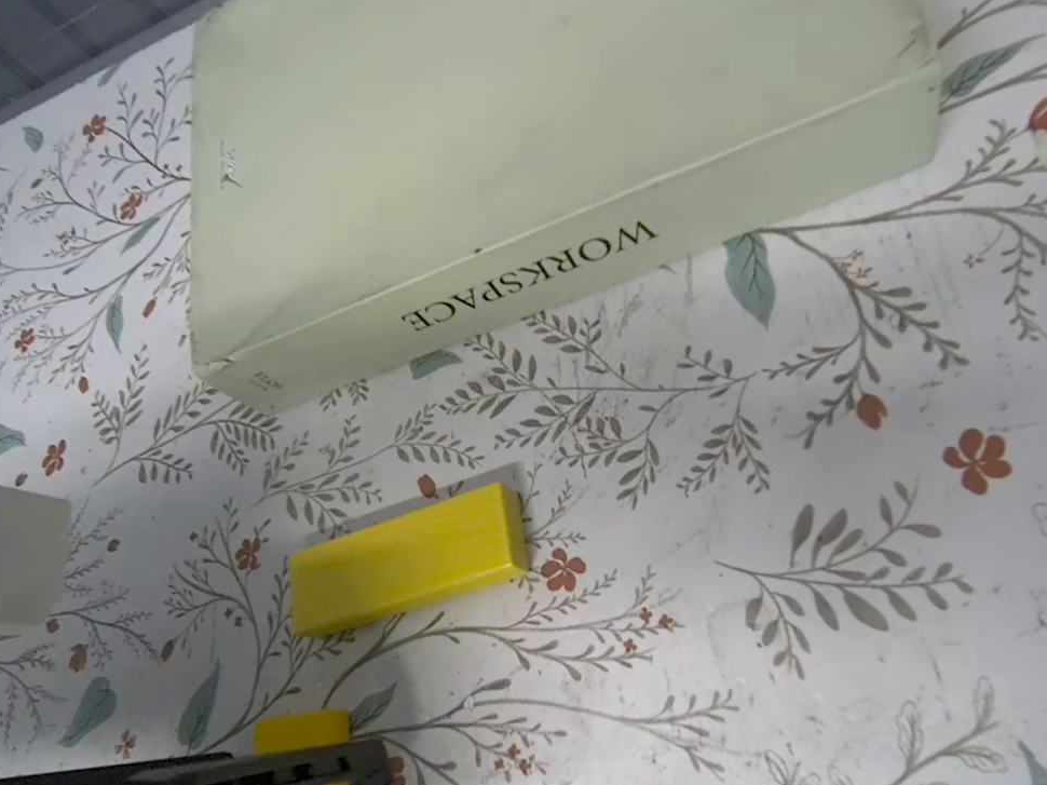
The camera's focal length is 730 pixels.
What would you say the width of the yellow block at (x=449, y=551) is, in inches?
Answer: 1.2 inches
